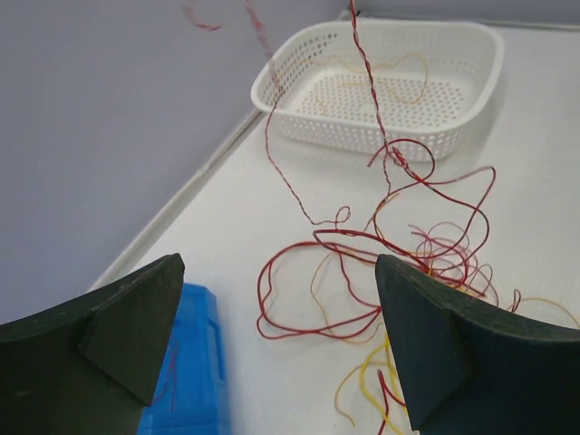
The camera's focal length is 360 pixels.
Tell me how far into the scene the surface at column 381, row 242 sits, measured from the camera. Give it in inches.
18.2 inches

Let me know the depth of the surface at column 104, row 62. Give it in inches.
18.1 inches

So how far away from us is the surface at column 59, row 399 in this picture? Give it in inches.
2.8 inches

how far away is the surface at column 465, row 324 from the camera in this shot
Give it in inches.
3.0 inches

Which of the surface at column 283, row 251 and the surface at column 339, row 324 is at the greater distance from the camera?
the surface at column 283, row 251

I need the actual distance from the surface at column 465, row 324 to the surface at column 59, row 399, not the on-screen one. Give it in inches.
3.4 inches

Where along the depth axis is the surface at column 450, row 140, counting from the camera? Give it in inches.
18.0 inches

